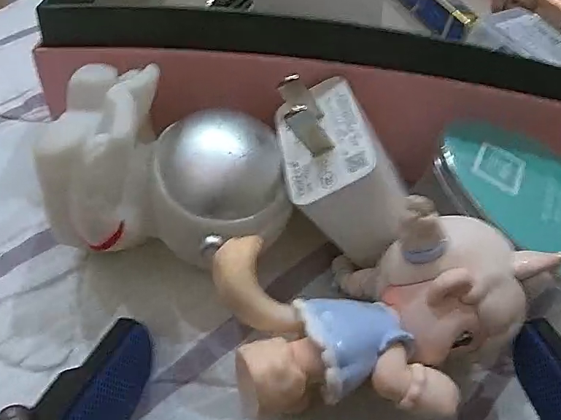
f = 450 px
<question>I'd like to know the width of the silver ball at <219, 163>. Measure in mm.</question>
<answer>32 mm</answer>
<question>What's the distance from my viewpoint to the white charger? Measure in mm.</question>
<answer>105 mm</answer>
